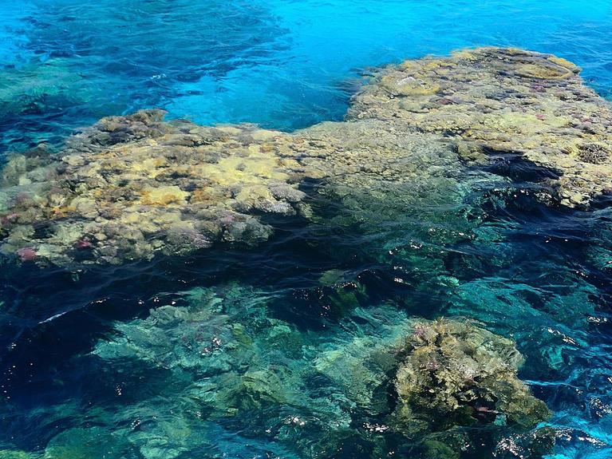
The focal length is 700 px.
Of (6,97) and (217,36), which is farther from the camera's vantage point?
(217,36)

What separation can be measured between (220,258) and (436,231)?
1831 millimetres

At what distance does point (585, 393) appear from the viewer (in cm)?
449

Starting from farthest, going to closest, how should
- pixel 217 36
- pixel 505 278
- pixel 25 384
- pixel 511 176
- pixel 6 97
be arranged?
pixel 217 36
pixel 6 97
pixel 511 176
pixel 505 278
pixel 25 384

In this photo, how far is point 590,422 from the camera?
14.2 feet

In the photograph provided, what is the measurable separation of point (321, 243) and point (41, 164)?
291 cm

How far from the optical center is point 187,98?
8496 millimetres

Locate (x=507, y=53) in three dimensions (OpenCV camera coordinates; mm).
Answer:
(2620, -2271, 9362)

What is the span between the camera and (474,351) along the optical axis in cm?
460

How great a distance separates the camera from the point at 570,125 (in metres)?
7.47

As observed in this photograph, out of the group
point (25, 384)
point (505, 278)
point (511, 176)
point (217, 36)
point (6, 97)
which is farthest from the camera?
point (217, 36)

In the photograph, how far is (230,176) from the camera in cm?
645

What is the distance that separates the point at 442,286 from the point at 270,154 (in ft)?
7.67

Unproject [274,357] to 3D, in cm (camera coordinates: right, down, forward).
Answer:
(-22, 87, 470)

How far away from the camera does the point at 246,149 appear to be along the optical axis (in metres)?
6.93

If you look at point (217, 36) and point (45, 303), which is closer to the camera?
point (45, 303)

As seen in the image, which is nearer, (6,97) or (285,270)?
(285,270)

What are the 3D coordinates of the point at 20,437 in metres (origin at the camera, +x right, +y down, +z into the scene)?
(-1.75, 1.27, 4.17)

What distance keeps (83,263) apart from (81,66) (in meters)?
4.56

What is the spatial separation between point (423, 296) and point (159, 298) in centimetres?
198

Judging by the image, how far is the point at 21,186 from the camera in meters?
6.36

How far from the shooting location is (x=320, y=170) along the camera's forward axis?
261 inches

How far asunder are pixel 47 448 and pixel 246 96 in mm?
5411
